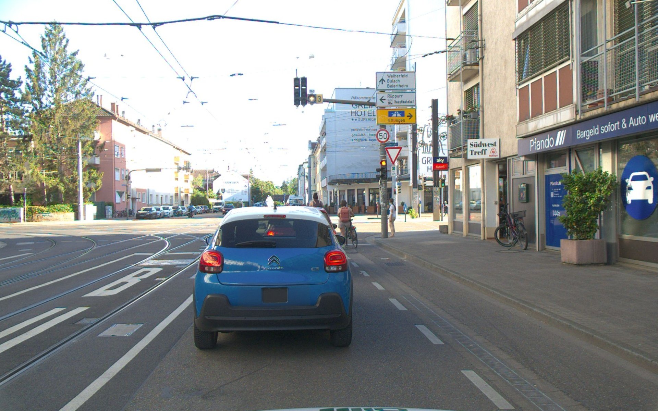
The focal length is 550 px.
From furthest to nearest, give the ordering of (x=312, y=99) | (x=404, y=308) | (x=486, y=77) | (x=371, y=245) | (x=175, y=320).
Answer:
(x=312, y=99) → (x=371, y=245) → (x=486, y=77) → (x=404, y=308) → (x=175, y=320)

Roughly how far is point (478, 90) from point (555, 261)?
9361 millimetres

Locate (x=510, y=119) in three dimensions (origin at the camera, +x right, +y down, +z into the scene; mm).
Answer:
(5341, -2393, 16788)

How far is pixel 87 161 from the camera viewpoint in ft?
220

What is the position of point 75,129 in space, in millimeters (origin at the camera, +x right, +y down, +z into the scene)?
(-28545, -7666, 60964)

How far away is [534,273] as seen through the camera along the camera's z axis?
10.5 m

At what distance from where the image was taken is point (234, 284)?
550 cm

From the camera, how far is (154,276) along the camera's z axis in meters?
11.6

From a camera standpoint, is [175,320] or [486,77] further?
[486,77]

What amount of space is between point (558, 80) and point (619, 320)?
291 inches

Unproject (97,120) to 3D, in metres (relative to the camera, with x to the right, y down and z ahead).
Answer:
(-29.35, -9.64, 68.43)

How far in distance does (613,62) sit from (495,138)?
20.5ft

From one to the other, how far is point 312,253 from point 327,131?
227 feet

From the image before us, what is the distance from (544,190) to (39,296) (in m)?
12.0

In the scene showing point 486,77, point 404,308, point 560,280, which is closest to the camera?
point 404,308

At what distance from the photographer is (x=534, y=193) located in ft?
50.9

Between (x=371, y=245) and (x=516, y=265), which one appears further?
(x=371, y=245)

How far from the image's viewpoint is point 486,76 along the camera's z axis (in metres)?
18.8

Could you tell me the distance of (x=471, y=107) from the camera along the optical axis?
2110cm

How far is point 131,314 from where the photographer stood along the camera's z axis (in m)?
7.69

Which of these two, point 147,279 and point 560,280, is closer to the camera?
point 560,280

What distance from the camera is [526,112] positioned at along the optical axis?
1432cm

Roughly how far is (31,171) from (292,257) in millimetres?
71493
